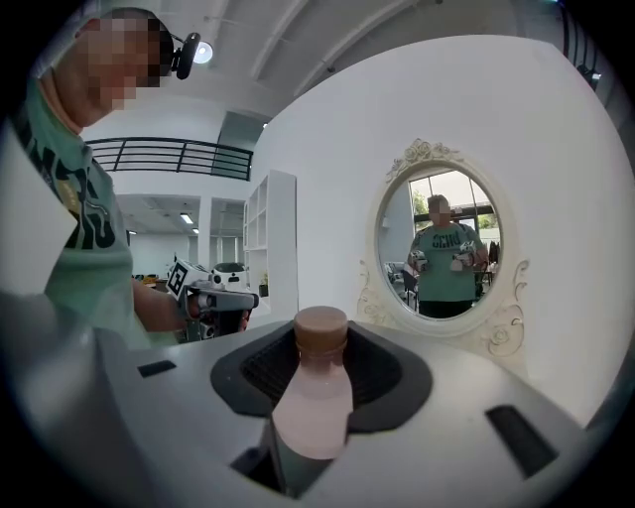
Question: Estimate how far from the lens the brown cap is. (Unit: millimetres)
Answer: about 87 millimeters

